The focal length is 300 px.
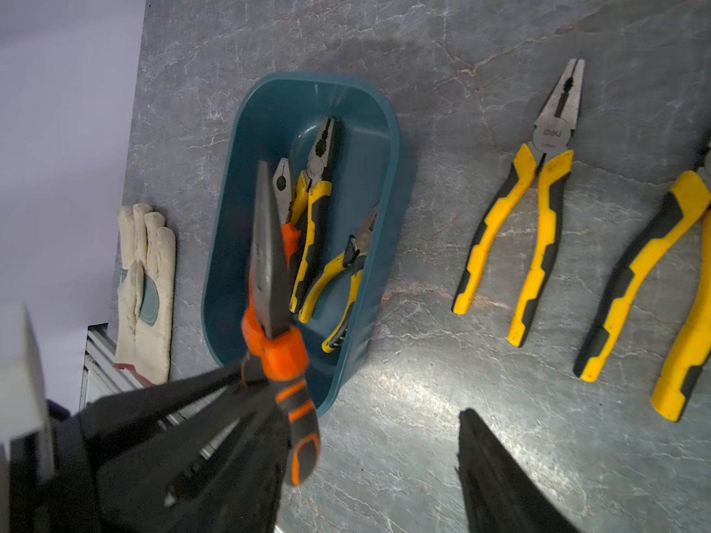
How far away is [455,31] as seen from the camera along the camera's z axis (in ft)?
0.744

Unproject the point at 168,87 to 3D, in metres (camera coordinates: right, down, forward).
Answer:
(-0.265, -0.238, 0.433)

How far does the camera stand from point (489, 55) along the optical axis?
0.215m

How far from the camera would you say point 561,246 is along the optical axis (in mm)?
197

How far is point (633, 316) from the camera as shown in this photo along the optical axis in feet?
0.587

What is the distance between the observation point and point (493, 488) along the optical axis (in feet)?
0.223

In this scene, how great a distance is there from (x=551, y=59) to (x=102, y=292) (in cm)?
74.8

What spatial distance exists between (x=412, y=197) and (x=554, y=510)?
8.50 inches

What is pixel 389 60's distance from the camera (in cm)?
25.6

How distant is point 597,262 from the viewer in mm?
187

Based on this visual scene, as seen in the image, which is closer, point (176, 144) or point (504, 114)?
point (504, 114)

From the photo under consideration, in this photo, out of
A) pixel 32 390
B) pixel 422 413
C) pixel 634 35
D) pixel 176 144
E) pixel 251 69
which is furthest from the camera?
pixel 176 144

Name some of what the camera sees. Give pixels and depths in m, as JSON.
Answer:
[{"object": "glove", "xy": [146, 287], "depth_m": 0.467}]

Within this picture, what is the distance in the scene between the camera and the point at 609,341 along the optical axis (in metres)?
0.173

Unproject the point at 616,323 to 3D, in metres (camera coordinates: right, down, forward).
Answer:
(0.155, 0.031, 0.171)

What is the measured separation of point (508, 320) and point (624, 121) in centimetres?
13.9

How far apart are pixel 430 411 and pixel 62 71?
65.1 cm

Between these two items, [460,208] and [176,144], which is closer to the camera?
[460,208]
